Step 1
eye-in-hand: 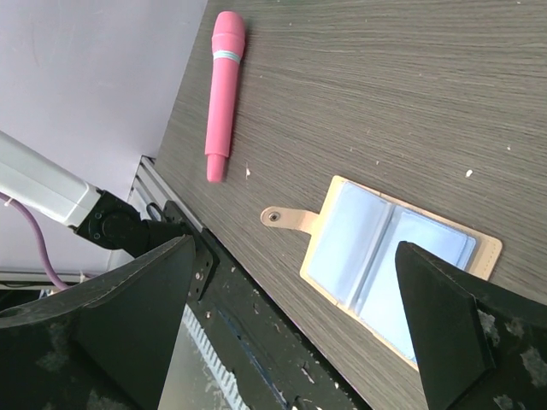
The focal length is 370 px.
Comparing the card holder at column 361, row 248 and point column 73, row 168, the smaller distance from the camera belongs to the card holder at column 361, row 248.
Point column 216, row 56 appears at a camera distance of 50.7 cm.
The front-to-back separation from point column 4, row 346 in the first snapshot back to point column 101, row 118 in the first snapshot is 65.5 cm.
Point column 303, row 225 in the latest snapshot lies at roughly 35.6 cm from the camera.
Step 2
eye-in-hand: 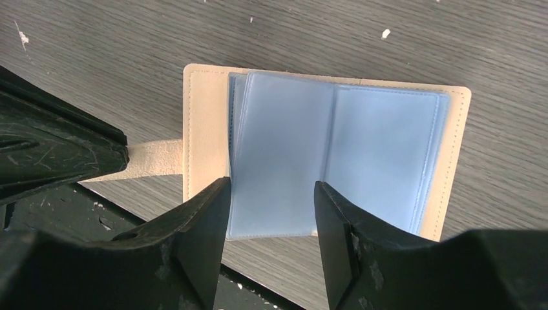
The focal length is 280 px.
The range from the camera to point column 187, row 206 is 10.2 cm.
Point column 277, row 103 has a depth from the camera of 15.2 cm.
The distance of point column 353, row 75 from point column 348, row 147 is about 4.3 cm.
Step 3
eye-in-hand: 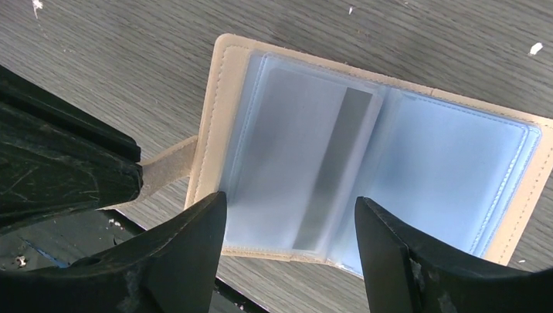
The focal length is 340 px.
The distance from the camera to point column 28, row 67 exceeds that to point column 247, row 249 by 6.8 cm.
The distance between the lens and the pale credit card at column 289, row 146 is 14.8 cm.
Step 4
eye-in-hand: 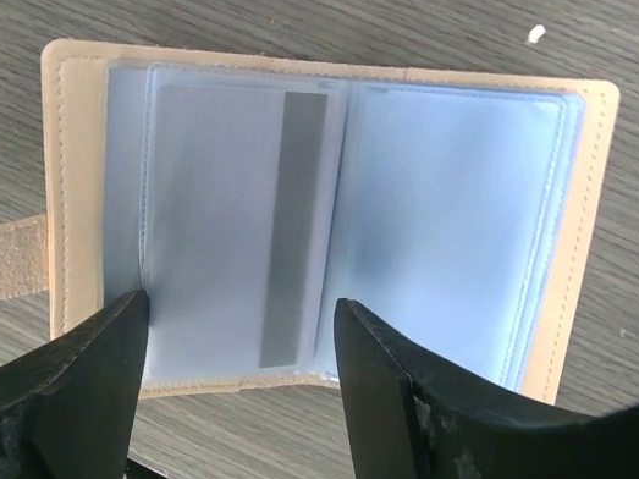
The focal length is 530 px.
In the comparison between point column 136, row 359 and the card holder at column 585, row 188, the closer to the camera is point column 136, row 359.
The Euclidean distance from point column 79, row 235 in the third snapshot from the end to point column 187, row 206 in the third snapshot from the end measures 21.9 cm.
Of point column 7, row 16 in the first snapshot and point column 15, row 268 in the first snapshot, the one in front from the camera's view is point column 7, row 16 in the first snapshot.
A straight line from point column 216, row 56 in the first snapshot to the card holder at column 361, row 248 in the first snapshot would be 35.1 cm long.
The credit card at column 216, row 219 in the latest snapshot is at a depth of 14.3 cm.
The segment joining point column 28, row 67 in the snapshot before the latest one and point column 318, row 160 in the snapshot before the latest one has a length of 20.9 cm.
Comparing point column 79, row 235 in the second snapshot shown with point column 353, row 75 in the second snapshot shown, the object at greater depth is point column 79, row 235 in the second snapshot shown.
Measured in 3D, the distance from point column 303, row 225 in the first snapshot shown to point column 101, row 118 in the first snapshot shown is 53.3 cm.
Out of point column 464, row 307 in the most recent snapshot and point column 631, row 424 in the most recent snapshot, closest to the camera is point column 631, row 424 in the most recent snapshot.
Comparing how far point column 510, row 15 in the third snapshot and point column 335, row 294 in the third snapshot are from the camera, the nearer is point column 510, row 15 in the third snapshot.
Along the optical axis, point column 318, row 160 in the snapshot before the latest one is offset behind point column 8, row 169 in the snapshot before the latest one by 6.6 cm.
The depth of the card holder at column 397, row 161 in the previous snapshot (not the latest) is 15.2 cm.
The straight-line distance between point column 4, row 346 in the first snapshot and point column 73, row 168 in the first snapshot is 75.6 cm.
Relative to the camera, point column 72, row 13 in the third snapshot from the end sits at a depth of 20.8 cm.
